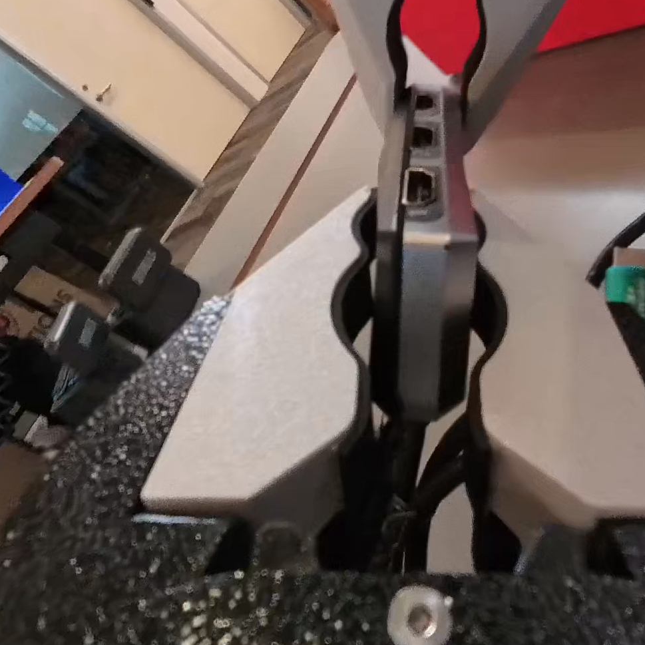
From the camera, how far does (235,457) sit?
2.92 inches

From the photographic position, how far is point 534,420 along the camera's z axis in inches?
2.83

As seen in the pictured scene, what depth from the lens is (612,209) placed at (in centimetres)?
22.0

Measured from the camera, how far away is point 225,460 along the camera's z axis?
7.4 cm

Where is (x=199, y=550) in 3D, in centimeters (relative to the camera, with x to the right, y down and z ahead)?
(-1.2, 2.4, 6.6)

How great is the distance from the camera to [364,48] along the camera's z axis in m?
0.14

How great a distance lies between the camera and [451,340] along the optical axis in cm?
8.9

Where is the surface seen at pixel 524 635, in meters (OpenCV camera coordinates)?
(0.019, 0.028, 0.051)

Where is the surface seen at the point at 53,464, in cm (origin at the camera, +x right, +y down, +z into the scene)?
(-3.2, 1.7, 7.7)

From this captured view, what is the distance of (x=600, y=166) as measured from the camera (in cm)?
24.0

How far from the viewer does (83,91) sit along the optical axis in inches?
151.80

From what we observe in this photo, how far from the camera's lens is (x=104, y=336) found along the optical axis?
1.752 feet
